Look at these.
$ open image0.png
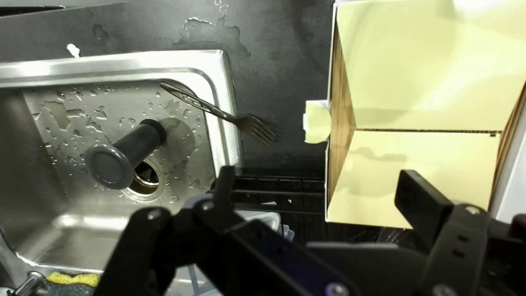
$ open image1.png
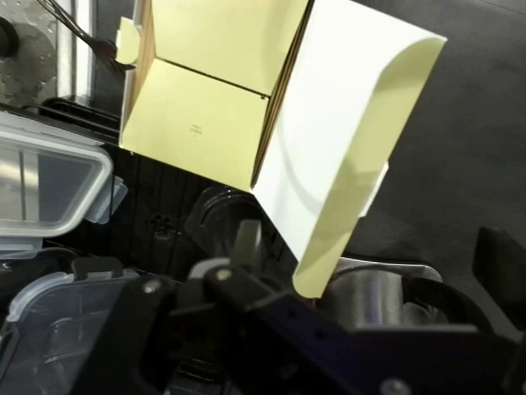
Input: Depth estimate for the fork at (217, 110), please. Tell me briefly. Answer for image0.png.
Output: The fork at (217, 110) sits about 14.5 inches away.
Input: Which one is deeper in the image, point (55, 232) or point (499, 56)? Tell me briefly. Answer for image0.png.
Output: Point (55, 232) is deeper.
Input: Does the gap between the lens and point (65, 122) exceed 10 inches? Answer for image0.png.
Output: Yep
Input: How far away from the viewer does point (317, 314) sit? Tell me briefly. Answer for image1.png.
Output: Maybe 3.6 inches.
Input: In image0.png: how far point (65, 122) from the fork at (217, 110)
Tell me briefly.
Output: It's about 15.6 inches.
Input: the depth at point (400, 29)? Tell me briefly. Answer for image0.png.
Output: About 6.5 inches from the camera.
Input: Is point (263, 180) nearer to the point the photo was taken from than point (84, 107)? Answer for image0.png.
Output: Yep
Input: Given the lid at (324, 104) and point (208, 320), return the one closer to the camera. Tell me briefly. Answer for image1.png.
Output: Closer: point (208, 320)
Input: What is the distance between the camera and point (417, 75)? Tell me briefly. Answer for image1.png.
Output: About 6.5 inches from the camera.
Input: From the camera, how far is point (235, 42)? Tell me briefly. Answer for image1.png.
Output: Its depth is about 10.5 inches.
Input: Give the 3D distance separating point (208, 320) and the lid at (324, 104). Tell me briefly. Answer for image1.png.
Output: That's roughly 5.5 inches.
